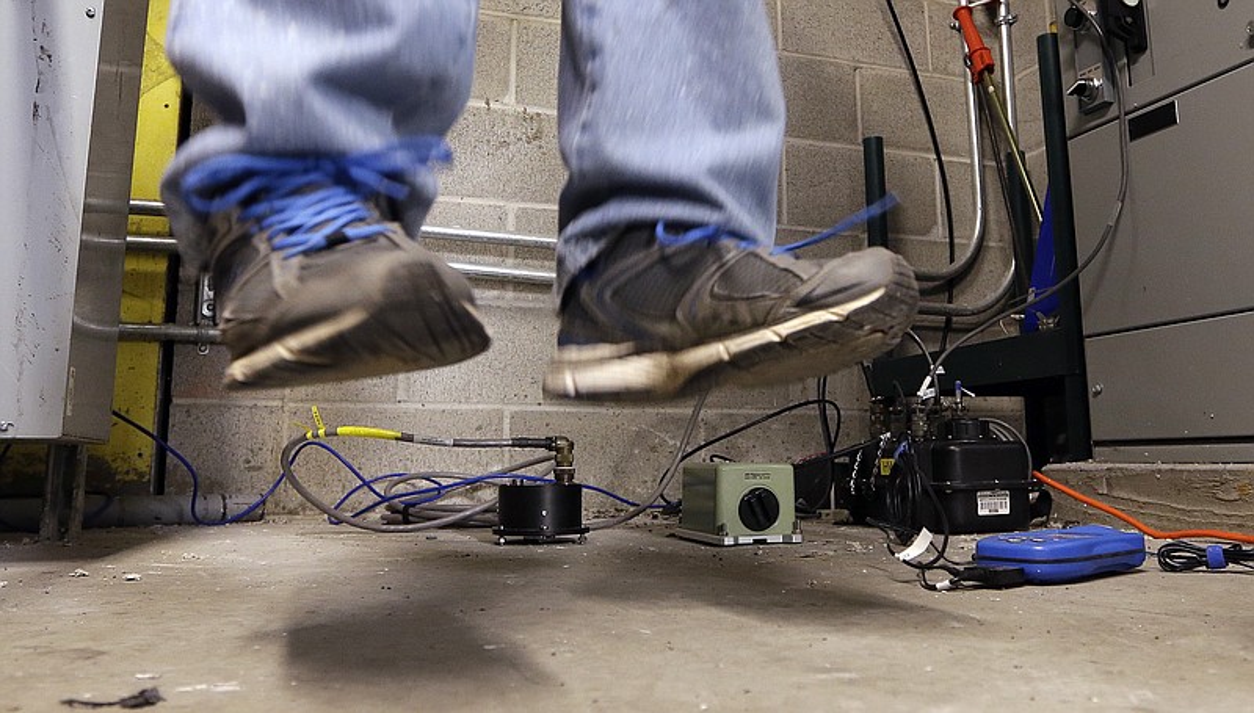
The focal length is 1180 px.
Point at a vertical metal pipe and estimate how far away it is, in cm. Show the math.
Position in the image: (1065, 249)
Edge pixels: (1046, 33), (1080, 456)
Apparent size = sqrt((1080 - 1046)^2 + (456 - 33)^2) = 424 px
Actual size ≈ 55.5 cm
Depth = focal length * actual size / apparent size = 1180 * 55.5 / 424 = 154.5 cm
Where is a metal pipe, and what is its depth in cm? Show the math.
Position in the image: (425, 231)
Edge pixels: (130, 209), (557, 243)
Apparent size = sqrt((557 - 130)^2 + (243 - 209)^2) = 428 px
Actual size ≈ 57.4 cm
Depth = focal length * actual size / apparent size = 1180 * 57.4 / 428 = 158.3 cm
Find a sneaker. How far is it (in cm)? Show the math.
Position in the image: (720, 317)
Edge pixels: (560, 332), (917, 295)
Apparent size = sqrt((917 - 560)^2 + (332 - 295)^2) = 359 px
Actual size ≈ 24.9 cm
Depth = focal length * actual size / apparent size = 1180 * 24.9 / 359 = 81.8 cm
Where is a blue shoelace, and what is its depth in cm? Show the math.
Position in the image: (308, 190)
Edge pixels: (188, 202), (449, 159)
Apparent size = sqrt((449 - 188)^2 + (202 - 159)^2) = 265 px
Actual size ≈ 17.1 cm
Depth = focal length * actual size / apparent size = 1180 * 17.1 / 265 = 76.1 cm
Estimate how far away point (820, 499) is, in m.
1.638
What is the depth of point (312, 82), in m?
0.748
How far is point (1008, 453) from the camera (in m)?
1.379
